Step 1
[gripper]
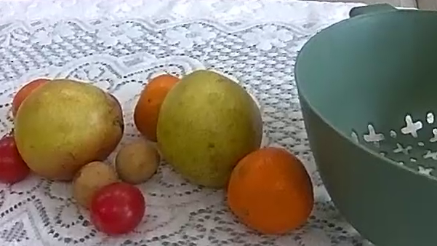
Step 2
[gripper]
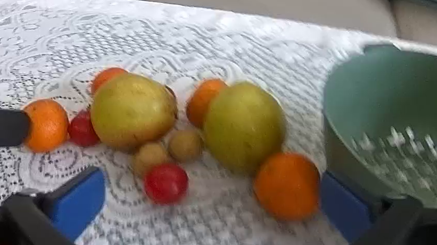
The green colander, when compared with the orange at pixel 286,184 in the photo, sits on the right.
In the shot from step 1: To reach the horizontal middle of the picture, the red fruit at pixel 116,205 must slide right.
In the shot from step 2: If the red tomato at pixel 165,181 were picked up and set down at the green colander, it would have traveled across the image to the right.
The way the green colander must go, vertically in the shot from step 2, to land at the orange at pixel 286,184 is down.
